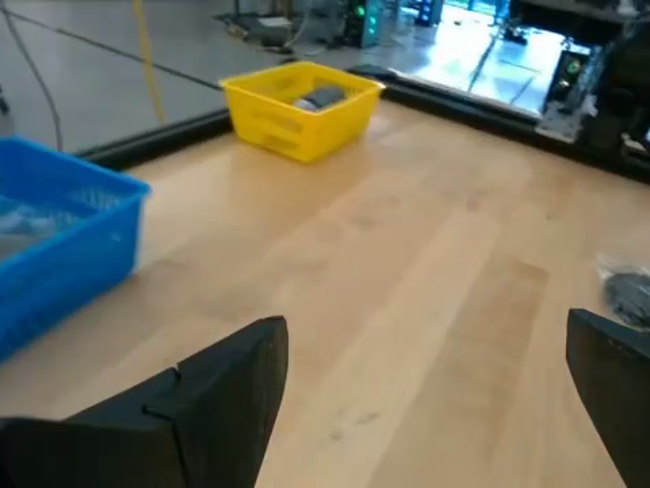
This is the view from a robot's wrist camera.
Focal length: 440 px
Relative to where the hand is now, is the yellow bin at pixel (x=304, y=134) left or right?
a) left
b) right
a
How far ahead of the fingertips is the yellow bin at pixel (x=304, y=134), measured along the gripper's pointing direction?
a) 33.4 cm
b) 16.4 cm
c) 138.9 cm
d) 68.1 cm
a
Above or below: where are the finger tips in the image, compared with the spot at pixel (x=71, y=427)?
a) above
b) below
a
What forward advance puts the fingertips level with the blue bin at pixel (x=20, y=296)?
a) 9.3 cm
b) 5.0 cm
a
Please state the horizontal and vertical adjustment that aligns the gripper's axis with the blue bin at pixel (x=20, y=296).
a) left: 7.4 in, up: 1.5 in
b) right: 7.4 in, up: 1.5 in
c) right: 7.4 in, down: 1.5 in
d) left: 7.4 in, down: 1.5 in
d
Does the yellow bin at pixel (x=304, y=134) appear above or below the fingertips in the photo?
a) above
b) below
a
